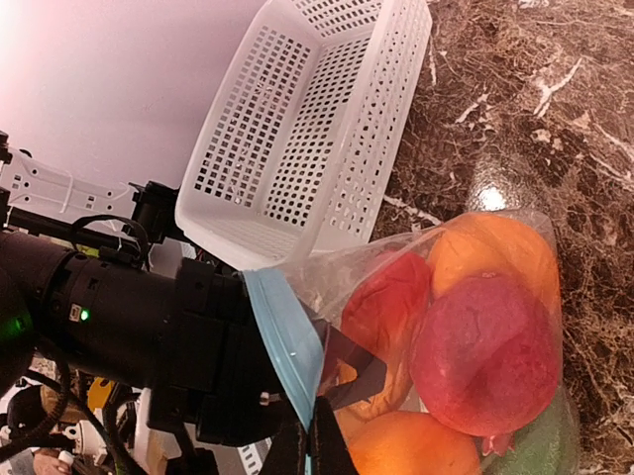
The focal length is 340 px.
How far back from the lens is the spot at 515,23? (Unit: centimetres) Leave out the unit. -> 23.4
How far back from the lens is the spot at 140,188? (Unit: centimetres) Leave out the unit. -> 43.6
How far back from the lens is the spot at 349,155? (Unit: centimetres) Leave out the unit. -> 22.8
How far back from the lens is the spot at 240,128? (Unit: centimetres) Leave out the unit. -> 41.6
